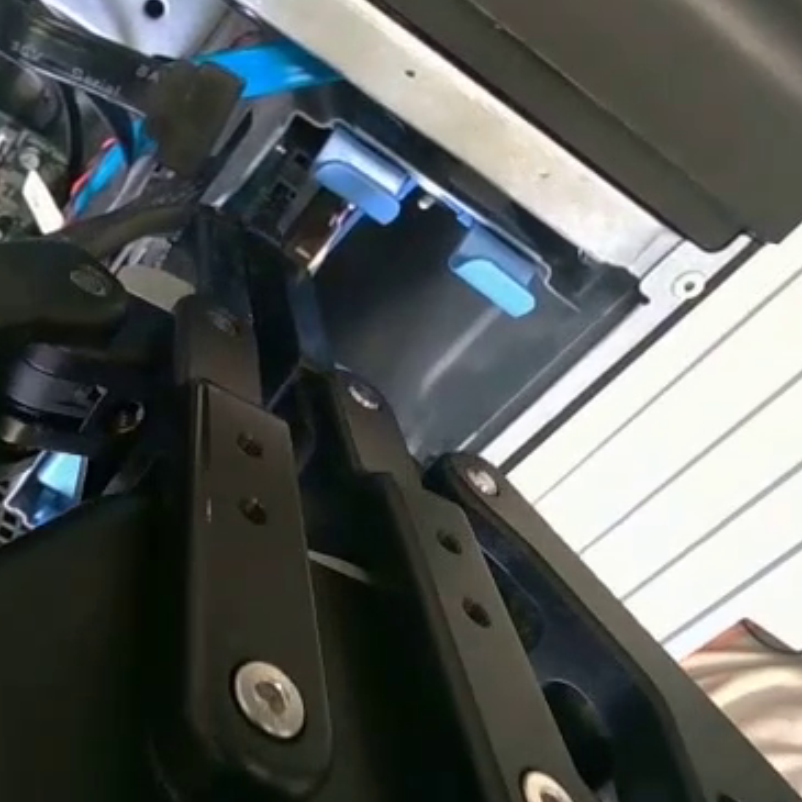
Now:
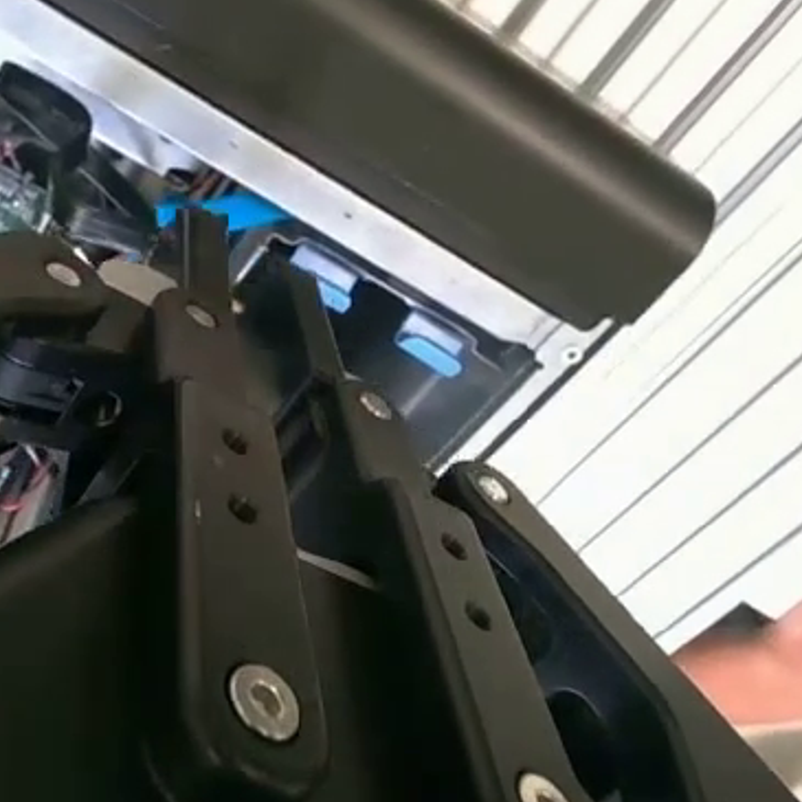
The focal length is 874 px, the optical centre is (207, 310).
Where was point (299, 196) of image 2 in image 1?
[344, 42]
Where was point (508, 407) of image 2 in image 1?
[594, 358]
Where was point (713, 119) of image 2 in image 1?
hidden
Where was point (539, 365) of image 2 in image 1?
[643, 300]
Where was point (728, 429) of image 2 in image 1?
[760, 418]
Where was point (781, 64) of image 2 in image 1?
out of view
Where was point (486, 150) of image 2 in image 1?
out of view
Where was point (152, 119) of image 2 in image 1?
out of view
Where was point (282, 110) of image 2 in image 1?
out of view
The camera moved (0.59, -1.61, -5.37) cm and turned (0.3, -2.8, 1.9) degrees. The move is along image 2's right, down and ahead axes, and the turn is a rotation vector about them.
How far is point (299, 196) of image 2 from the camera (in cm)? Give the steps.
In image 1: (344, 42)
Lens distortion: small
With the camera's turn undone = (344, 42) rotated by (-0.3, 2.8, -1.9) degrees = (379, 40)
Shift in y = 40 - 196 = -156 px
Pixels from centre = 40 - 310 = -270 px
Depth = (focal length × move down - pixels from centre × move ahead) / shift = (874 × (-1.61) - (-270) × (-5.37)) / (-156) = (-1407.14 - 1449.9) / (-156) = -2857.04 / (-156) = 18.3 cm
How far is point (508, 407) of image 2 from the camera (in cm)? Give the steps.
In image 1: (594, 358)
Lens distortion: small
With the camera's turn undone = (594, 358) rotated by (-0.3, 2.8, -1.9) degrees = (648, 350)
Shift in x = 648 - 508 = 140 px
Pixels from centre = 648 - 207 = 441 px
Depth = (focal length × move right - pixels from centre × move ahead) / shift = (874 × 0.59 - 441 × (-5.37)) / 140 = (515.66 - (-2368.17)) / 140 = 2883.83 / 140 = 20.6 cm
